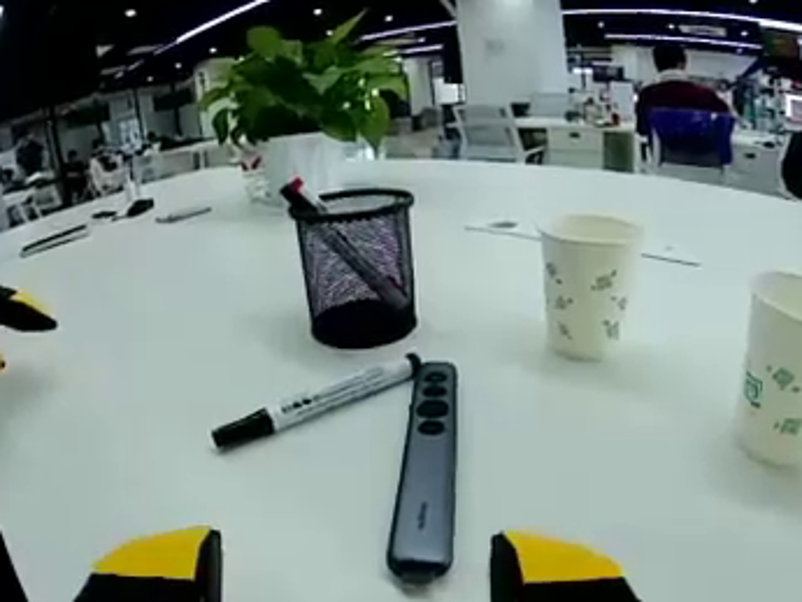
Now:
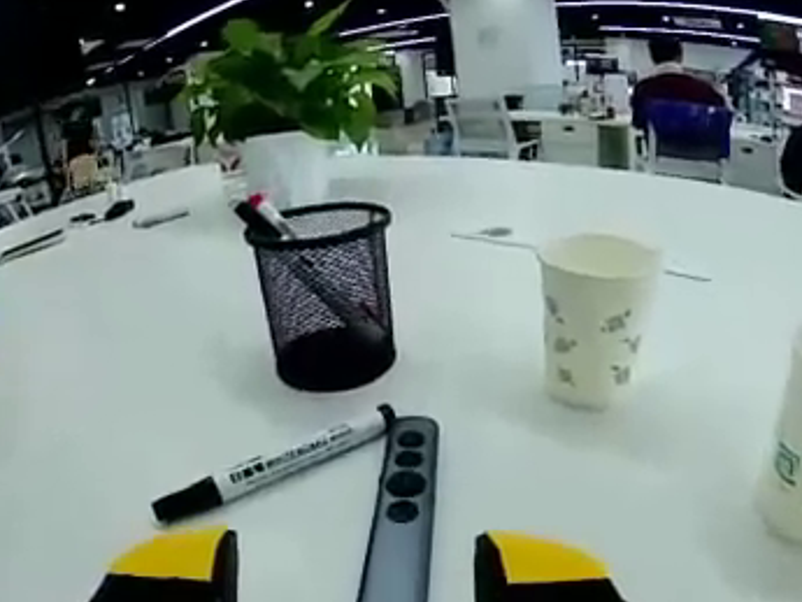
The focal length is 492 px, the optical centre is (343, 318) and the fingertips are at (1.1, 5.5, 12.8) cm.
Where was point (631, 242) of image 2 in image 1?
[622, 222]
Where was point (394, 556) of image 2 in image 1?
[426, 462]
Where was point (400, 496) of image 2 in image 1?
[428, 417]
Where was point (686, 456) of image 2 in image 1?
[672, 396]
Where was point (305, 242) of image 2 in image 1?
[342, 217]
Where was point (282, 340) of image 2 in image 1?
[317, 304]
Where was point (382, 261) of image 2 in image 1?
[406, 237]
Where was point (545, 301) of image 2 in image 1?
[545, 267]
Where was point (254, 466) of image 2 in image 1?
[302, 399]
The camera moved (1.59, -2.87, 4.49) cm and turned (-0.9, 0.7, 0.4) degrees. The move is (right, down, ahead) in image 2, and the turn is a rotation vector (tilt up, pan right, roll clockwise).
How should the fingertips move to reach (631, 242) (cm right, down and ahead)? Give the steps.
Match in image 1: (622, 222)
Lens distortion: too large to triangulate
Estimated depth ≈ 24.7 cm
Right of the camera ≈ 16.7 cm
Down from the camera ≈ -4.4 cm
Offset = (right, down, depth) − fingertips = (16.7, -4.4, 24.7) − (1.1, 5.5, 12.8) = (15.6, -9.9, 11.9) cm
Between the fingers? no
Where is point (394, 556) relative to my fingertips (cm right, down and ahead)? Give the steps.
Match in image 1: (426, 462)
Lens distortion: too large to triangulate
Estimated depth ≈ 16.7 cm
Right of the camera ≈ 1.9 cm
Down from the camera ≈ 8.9 cm
Offset = (right, down, depth) − fingertips = (1.9, 8.9, 16.7) − (1.1, 5.5, 12.8) = (0.8, 3.4, 3.9) cm
Between the fingers? no
